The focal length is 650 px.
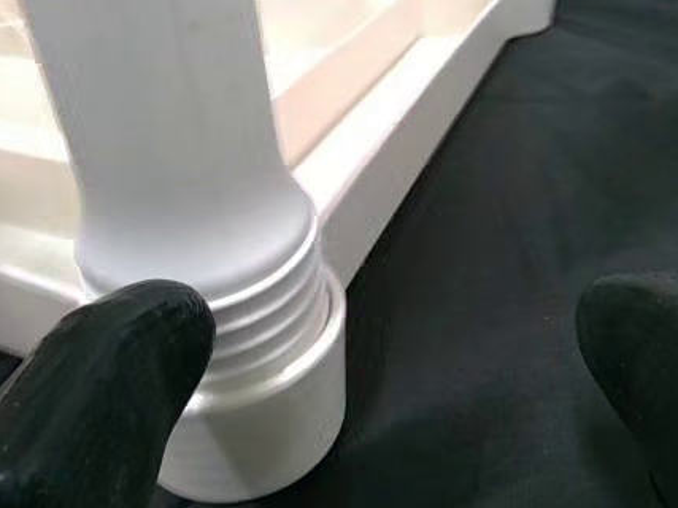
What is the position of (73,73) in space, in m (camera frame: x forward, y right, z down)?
(0.089, -0.037, -0.025)

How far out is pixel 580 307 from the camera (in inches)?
4.03

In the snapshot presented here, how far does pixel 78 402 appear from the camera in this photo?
6.5cm

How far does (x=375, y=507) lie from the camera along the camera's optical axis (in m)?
0.13

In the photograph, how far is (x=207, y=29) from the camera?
89 millimetres

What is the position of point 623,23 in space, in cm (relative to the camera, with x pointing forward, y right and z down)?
(39.6, 17.8, -14.5)

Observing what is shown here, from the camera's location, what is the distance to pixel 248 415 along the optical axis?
0.392 ft

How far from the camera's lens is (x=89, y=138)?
96 mm

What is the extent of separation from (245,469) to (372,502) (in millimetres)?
27

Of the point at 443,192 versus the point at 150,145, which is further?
the point at 443,192

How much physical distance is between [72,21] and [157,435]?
55mm

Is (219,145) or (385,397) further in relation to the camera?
(385,397)

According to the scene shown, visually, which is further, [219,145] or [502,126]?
[502,126]

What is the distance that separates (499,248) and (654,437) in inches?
4.96

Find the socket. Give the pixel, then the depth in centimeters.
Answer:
(254, 394), 11.8 centimeters

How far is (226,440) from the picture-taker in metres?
0.12

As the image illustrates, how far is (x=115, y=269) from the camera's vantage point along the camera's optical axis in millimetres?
108

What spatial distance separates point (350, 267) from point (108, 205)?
0.294 feet
